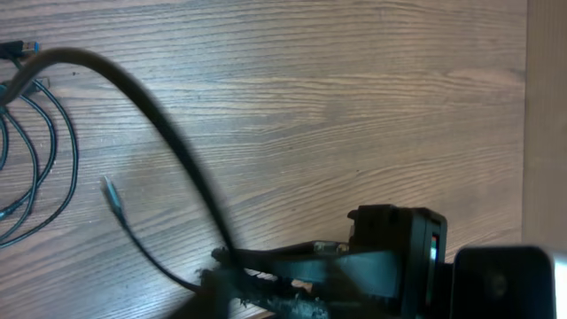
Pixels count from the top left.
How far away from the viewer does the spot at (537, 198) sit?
Approx. 66.5 centimetres.
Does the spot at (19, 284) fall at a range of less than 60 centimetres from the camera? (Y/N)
Y.
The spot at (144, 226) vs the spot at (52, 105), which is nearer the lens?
The spot at (52, 105).
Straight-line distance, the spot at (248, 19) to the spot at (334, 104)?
Approx. 18.1 centimetres.
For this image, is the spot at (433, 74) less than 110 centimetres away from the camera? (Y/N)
Y.
